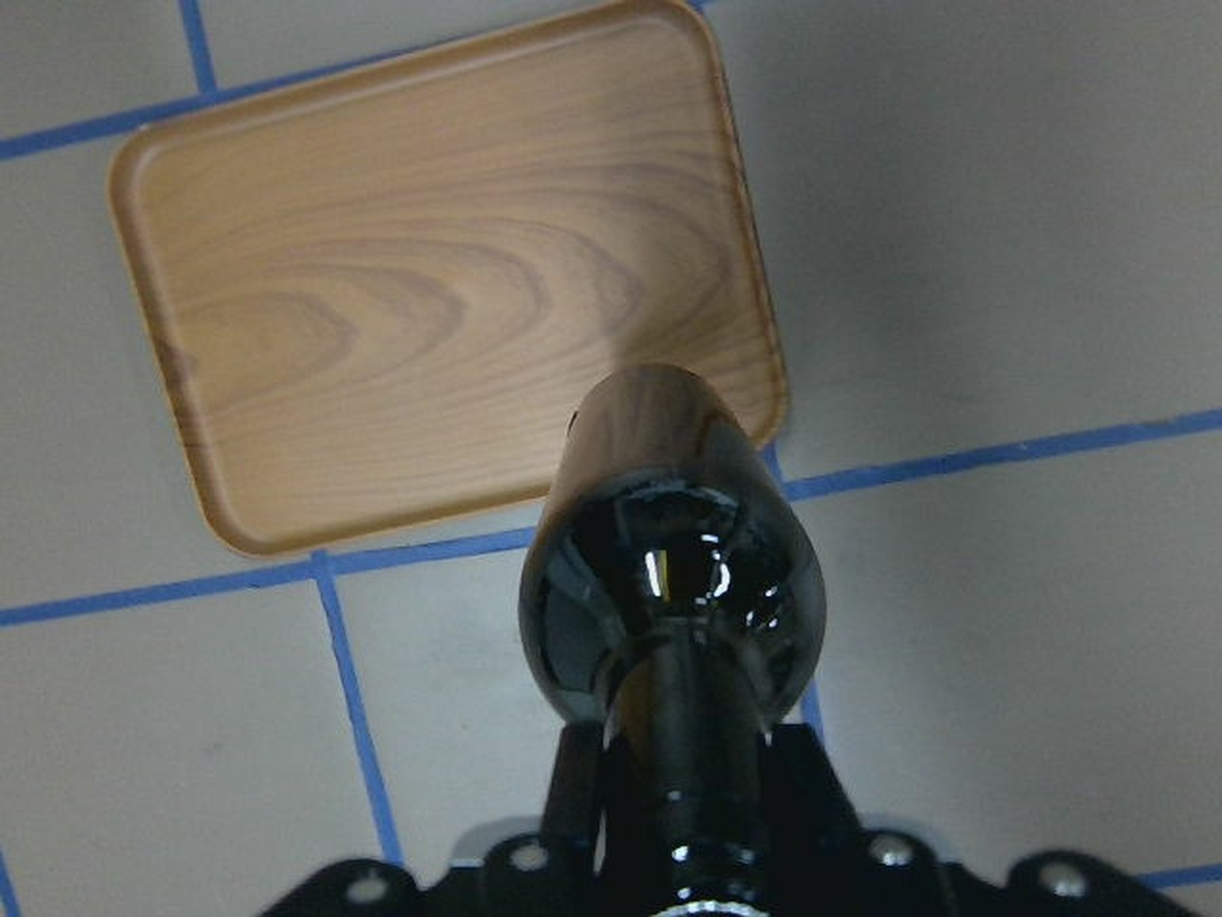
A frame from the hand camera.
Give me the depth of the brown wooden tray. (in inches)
17.7
